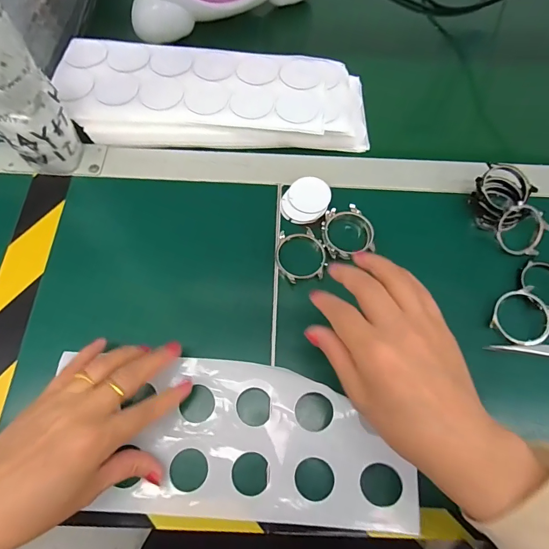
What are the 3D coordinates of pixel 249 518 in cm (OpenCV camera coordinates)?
(-1.8, 17.3, 26.5)

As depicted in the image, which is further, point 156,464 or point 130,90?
point 130,90

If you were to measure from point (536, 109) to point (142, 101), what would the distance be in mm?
532

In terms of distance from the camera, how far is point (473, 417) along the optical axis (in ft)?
0.694

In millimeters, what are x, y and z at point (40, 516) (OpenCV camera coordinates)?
(-133, 138, 213)

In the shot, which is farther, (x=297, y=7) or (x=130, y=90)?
(x=297, y=7)

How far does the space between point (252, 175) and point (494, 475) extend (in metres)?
0.348

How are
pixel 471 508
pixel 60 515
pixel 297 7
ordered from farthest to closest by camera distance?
pixel 297 7 → pixel 60 515 → pixel 471 508

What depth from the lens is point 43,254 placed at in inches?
13.67

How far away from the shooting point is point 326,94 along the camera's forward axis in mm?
385

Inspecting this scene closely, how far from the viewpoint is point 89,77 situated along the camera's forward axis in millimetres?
387

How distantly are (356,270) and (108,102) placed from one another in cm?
30.3

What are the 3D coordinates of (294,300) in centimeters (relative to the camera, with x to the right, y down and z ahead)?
(1.8, 2.3, 33.4)

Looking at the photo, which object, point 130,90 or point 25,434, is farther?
point 130,90

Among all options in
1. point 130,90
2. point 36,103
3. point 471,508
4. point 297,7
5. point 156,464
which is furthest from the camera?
point 297,7

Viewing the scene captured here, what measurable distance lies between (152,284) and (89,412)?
0.250m

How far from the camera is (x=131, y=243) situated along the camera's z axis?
44.4cm

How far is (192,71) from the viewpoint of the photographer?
393 millimetres

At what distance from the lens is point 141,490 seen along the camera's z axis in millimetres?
270

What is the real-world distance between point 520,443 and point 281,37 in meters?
0.555

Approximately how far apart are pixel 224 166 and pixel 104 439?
0.294 m

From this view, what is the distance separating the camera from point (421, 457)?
8.31 inches

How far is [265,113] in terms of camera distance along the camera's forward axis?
14.73 inches
